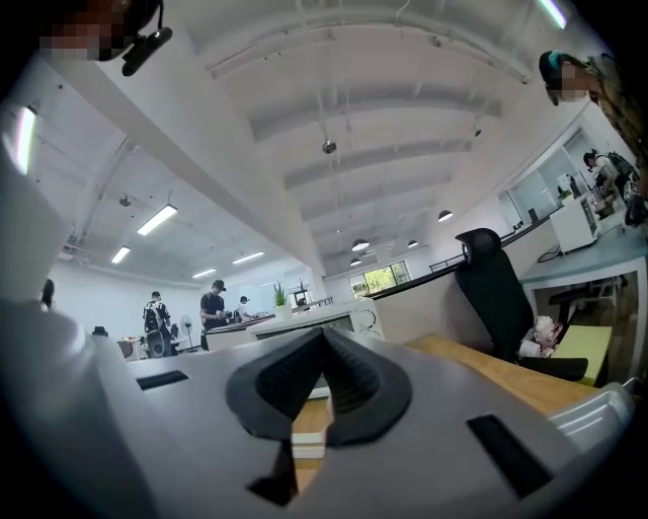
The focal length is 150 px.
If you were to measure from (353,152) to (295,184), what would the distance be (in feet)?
4.810

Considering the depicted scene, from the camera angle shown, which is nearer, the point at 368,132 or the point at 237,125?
the point at 237,125

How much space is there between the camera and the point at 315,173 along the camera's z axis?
10.541ft

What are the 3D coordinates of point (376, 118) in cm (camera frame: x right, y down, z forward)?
(92.2, -246.4, 215.6)

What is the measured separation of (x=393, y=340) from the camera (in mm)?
619

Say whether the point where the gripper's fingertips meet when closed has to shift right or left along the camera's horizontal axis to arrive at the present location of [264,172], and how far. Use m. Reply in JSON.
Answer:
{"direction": "left", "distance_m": 0.998}

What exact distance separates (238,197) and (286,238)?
1.319 metres

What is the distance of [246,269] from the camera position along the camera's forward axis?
558.2 centimetres

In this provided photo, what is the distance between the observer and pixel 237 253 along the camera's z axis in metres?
5.402

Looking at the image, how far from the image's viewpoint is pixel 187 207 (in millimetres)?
2737

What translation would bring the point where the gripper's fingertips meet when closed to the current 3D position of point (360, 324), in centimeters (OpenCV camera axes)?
(10.9, 14.8, 30.3)

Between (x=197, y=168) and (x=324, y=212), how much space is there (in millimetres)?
3923

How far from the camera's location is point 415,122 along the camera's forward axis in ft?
7.476

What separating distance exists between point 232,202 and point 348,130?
196.9cm

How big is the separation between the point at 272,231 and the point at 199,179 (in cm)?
124.3

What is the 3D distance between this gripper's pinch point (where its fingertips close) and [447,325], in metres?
0.828

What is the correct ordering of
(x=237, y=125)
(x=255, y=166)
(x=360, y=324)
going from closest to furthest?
(x=360, y=324)
(x=237, y=125)
(x=255, y=166)

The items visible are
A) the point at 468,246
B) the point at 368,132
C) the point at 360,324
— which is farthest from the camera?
the point at 368,132

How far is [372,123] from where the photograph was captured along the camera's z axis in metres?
2.259

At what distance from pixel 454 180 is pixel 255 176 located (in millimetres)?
5879

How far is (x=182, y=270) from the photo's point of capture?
4.615m

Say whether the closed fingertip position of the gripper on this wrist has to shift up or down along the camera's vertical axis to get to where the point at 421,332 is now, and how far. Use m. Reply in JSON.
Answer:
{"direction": "down", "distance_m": 0.316}

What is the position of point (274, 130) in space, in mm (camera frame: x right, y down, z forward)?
(-765, -1892, 1902)

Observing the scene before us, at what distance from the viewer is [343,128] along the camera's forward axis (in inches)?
89.98

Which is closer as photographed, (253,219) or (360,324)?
(360,324)

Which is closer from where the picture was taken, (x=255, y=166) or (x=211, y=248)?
(x=255, y=166)

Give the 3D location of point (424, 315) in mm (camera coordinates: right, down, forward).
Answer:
(471, 290, 624)
